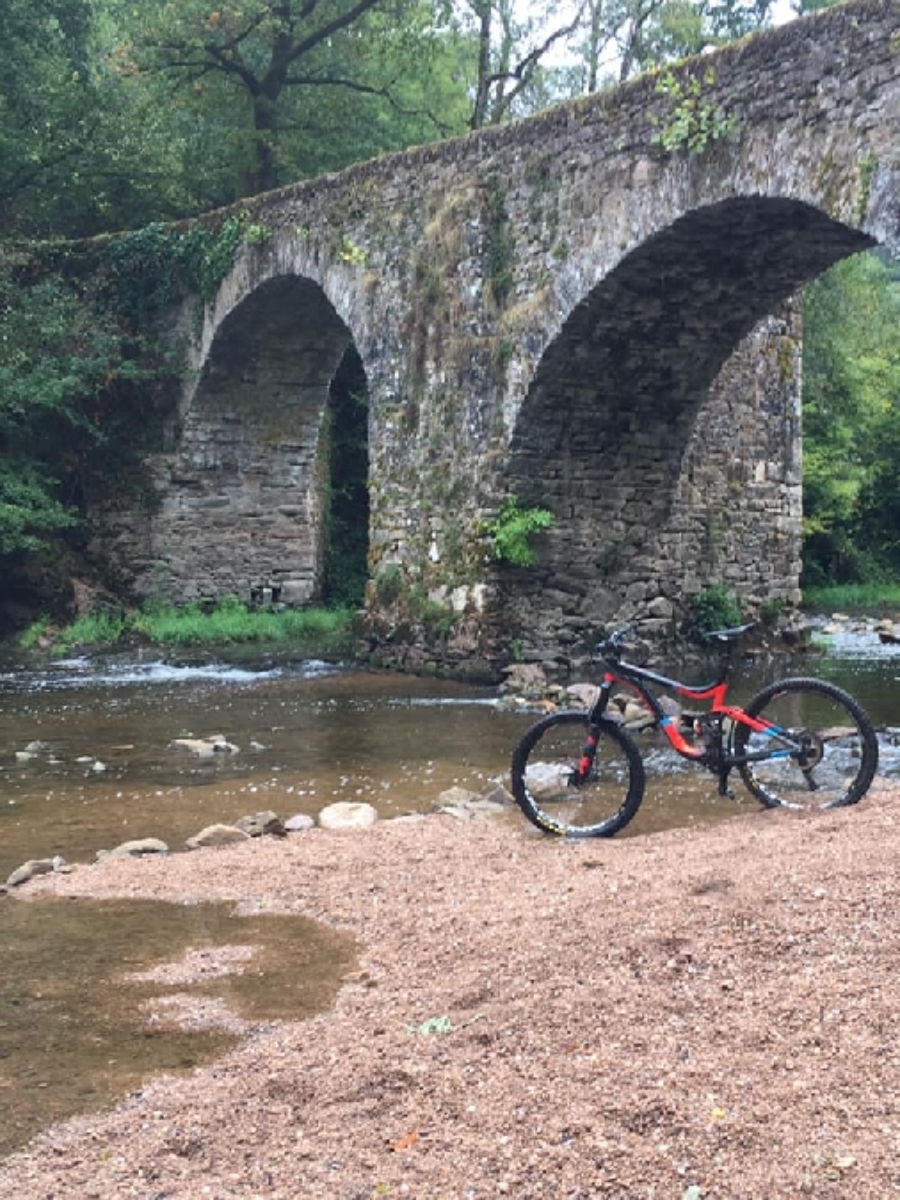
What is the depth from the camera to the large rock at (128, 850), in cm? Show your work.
Edges: (96, 854), (168, 848)
True span across the line of sight ≈ 27.9 cm
Apparent span = √((168 - 96)² + (854 - 848)²) = 72 px
Focal length ≈ 1300 px
Depth = focal length × true span / apparent span = 1300 × 27.9 / 72 = 503.8 cm
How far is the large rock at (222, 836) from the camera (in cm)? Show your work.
Edges: (186, 841), (251, 836)
True span across the line of sight ≈ 25.9 cm
Apparent span = √((251 - 186)² + (841 - 836)²) = 65 px
Depth = focal length × true span / apparent span = 1300 × 25.9 / 65 = 518.0 cm
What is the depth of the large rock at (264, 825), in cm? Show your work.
Edges: (236, 824), (284, 823)
True span across the line of sight ≈ 19.3 cm
Apparent span = √((284 - 236)² + (824 - 823)²) = 48 px
Depth = focal length × true span / apparent span = 1300 × 19.3 / 48 = 522.7 cm
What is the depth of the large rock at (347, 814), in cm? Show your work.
Edges: (318, 816), (377, 816)
True span across the line of sight ≈ 25.2 cm
Apparent span = 377 - 318 = 59 px
Depth = focal length × true span / apparent span = 1300 × 25.2 / 59 = 555.3 cm
